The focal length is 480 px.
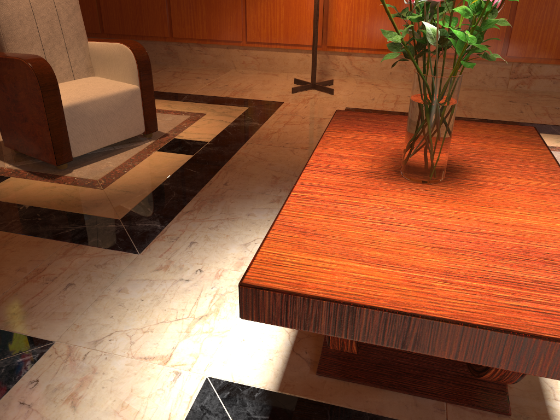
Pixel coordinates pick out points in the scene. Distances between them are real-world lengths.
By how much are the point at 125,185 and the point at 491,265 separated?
1.97 meters

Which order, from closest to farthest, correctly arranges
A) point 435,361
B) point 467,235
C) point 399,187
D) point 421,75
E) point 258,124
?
point 467,235 < point 421,75 < point 399,187 < point 435,361 < point 258,124

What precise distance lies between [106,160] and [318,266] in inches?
85.0

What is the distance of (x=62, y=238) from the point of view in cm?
204

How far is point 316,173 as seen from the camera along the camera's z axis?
135 cm

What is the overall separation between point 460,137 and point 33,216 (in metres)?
1.84

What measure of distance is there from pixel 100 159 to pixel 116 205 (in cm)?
62

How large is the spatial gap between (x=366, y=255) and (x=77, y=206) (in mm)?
1727

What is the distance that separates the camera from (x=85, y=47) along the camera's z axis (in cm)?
303

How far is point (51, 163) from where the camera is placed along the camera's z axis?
261 cm

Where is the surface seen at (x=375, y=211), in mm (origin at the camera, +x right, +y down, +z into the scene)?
(228, 50, 1157)

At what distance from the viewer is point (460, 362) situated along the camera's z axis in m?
1.39

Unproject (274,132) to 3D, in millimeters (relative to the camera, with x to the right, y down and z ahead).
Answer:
(-35, -390, 3258)

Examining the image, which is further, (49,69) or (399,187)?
(49,69)

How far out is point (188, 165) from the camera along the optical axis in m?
2.74

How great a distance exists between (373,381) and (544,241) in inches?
24.1

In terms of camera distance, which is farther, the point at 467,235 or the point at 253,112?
the point at 253,112

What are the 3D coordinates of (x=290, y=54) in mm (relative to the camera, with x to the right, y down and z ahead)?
(100, -1347, 4793)

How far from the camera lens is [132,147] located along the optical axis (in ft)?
9.76

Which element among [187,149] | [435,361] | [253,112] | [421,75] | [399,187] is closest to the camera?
[421,75]

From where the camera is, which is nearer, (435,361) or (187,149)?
(435,361)

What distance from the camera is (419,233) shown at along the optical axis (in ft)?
3.50

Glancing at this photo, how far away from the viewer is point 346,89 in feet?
14.1
